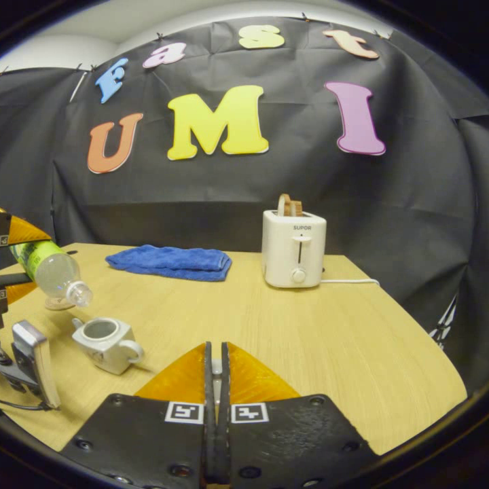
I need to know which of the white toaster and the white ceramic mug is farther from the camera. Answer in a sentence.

Between the white toaster and the white ceramic mug, the one lying at greater depth is the white toaster.

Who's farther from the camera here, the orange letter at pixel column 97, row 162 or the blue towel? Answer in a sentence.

Of the orange letter at pixel column 97, row 162 and the blue towel, the one with the larger depth is the orange letter.

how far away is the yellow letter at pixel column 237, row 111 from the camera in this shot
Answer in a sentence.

The depth of the yellow letter at pixel column 237, row 111 is 56.9 cm.

